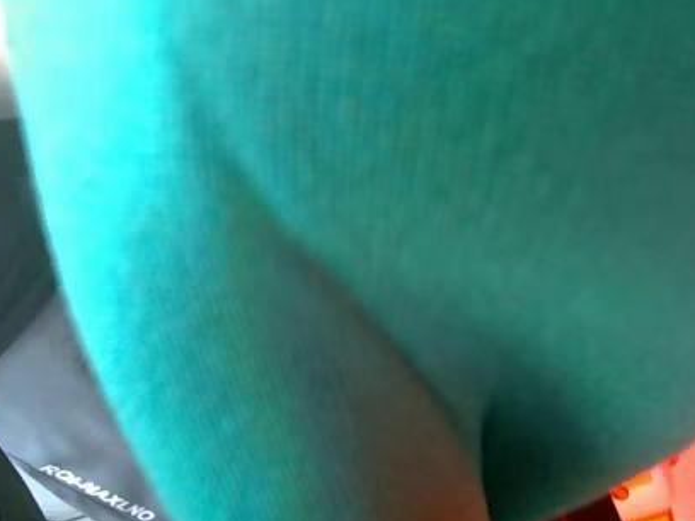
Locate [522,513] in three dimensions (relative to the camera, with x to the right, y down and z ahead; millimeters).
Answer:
(18, 25, 66)

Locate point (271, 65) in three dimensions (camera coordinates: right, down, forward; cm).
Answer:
(-0.6, -1.4, 5.1)

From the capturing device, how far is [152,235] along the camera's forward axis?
53mm

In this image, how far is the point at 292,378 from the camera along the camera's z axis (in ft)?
0.174

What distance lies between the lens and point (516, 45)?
0.163 ft

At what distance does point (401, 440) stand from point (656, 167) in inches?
1.17

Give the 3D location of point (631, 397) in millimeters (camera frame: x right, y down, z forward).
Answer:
(26, 12, 60)

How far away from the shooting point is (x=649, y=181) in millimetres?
53

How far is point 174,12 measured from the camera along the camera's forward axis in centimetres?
4.9

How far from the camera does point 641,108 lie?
0.051 meters

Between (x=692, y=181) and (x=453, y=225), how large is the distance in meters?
0.019

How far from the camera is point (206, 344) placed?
0.175ft

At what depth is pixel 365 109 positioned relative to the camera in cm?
5.1

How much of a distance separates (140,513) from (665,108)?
779 millimetres

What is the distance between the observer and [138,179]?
0.053 meters
